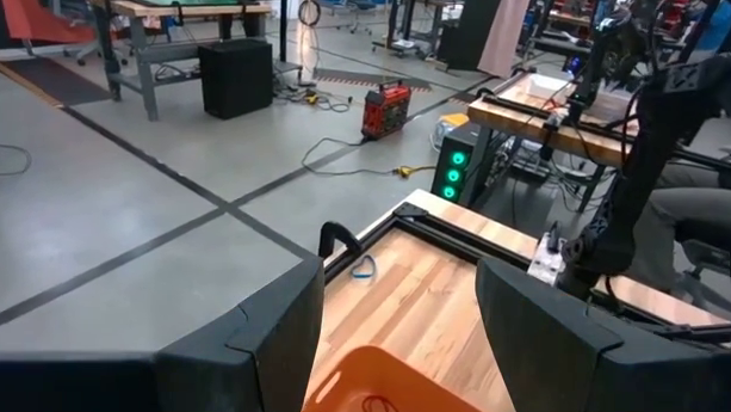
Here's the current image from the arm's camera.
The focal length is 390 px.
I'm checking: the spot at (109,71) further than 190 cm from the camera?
Yes.
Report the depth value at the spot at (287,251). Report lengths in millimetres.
Around 2132 mm.
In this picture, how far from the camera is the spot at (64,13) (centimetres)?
Around 444.3 cm.
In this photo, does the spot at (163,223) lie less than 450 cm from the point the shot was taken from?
Yes.
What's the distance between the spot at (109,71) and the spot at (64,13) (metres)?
Around 1.416 m.
